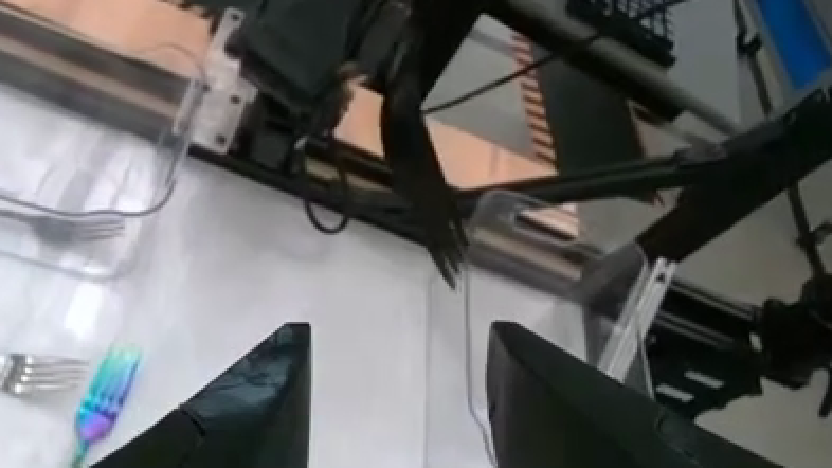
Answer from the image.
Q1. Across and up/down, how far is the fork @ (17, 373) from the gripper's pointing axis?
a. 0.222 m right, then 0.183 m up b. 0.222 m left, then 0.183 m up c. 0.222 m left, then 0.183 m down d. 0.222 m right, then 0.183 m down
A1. c

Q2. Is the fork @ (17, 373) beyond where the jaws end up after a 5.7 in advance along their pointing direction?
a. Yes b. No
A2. a

